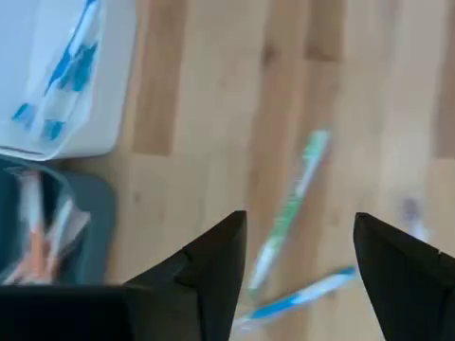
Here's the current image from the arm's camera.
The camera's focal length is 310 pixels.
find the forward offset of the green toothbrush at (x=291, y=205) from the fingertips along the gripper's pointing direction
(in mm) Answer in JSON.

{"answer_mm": 184}

